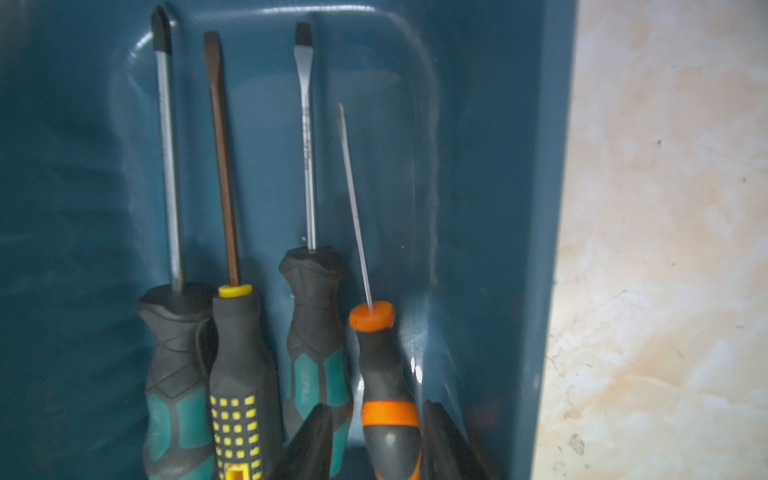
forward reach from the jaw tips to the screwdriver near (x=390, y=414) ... 0.5 centimeters
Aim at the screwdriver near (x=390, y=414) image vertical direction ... down
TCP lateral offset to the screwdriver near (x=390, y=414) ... right 0.4 centimeters
